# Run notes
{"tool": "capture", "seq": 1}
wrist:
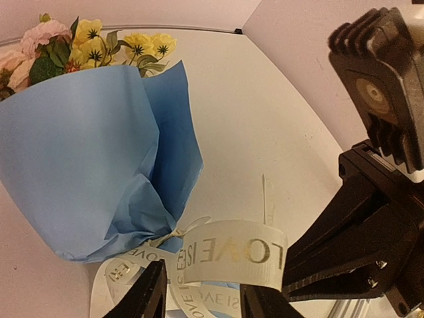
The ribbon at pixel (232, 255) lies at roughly 7.6 cm from the camera.
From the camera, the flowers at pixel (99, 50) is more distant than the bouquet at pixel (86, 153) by 16.5 cm.
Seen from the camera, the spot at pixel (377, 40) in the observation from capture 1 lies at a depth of 4.3 cm.
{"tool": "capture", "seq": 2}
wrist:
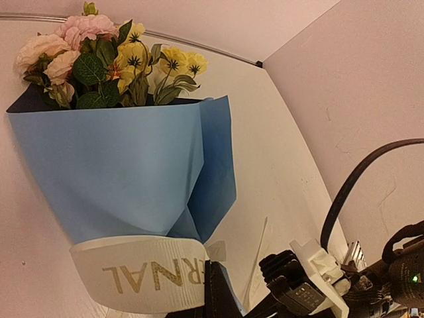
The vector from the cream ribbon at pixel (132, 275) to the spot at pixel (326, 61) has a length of 79.7 cm.
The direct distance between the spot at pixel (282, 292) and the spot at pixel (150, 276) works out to 8.7 cm.
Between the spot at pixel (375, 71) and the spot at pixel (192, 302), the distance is 76.1 cm.
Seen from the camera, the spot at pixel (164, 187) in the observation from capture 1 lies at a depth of 22.8 cm.
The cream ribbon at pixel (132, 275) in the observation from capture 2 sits 6.2 cm from the camera.
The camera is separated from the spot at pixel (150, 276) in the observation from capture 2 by 6.3 cm.
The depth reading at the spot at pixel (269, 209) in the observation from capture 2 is 42.4 cm.
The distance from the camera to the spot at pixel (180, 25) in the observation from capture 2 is 49.5 cm.
